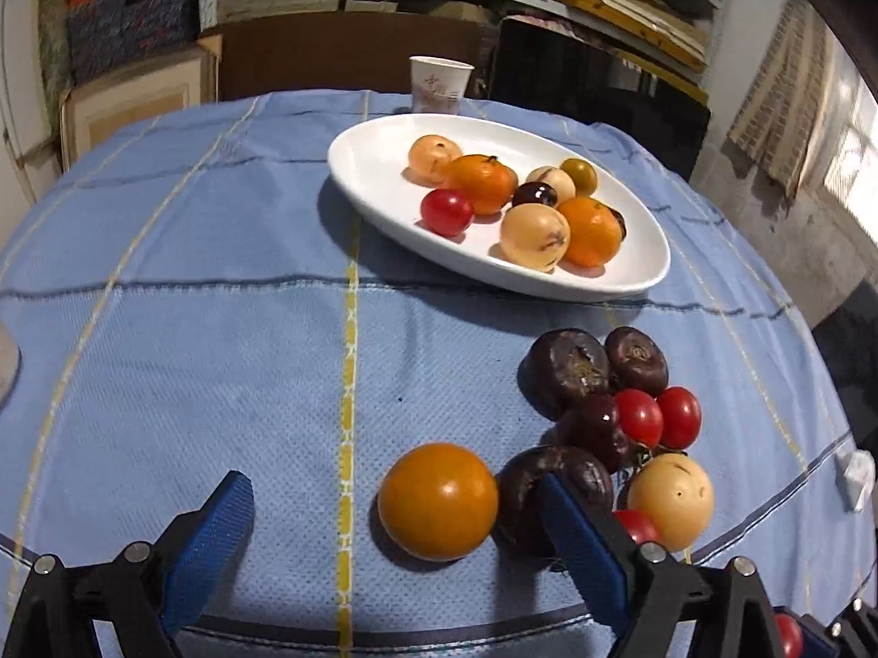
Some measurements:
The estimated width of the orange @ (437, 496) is 3.6 cm.
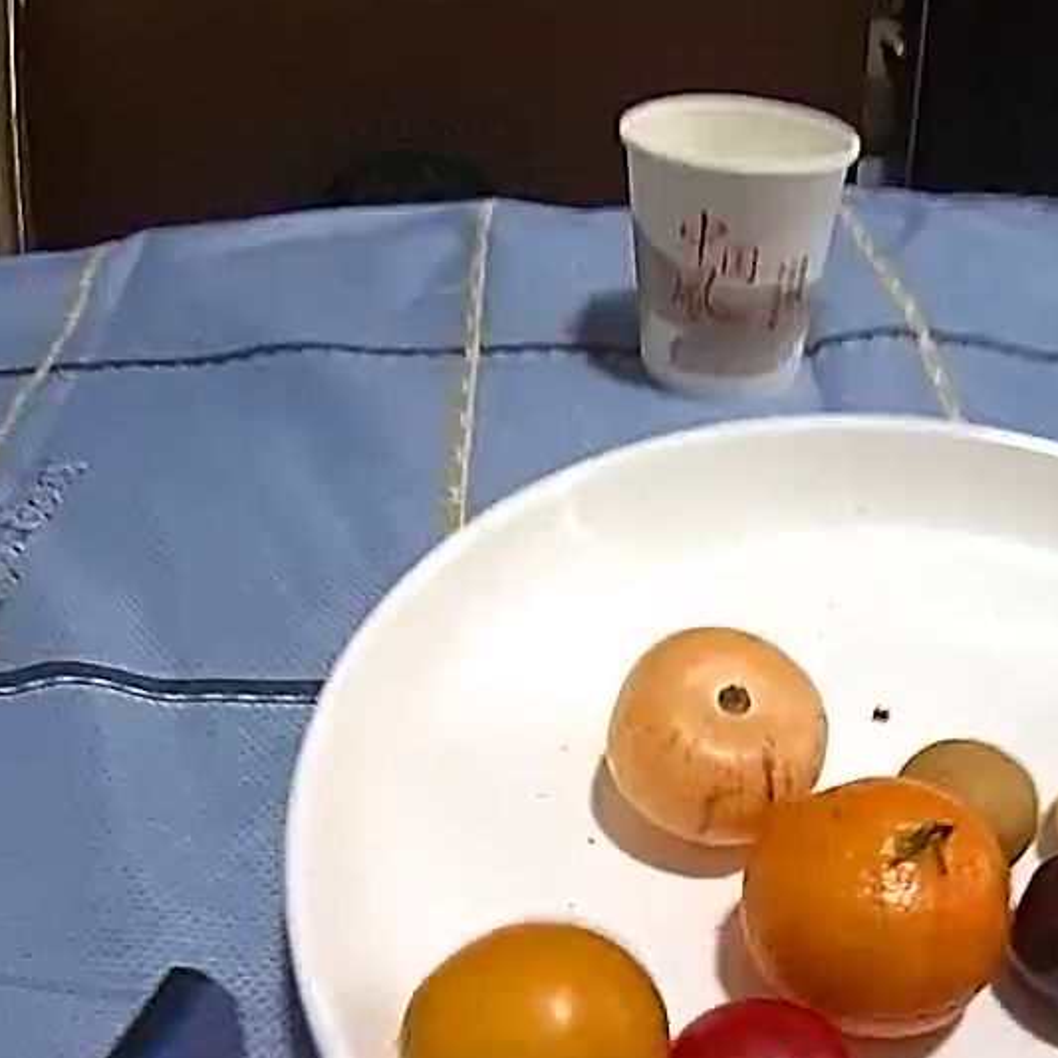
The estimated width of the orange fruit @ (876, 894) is 4.4 cm.
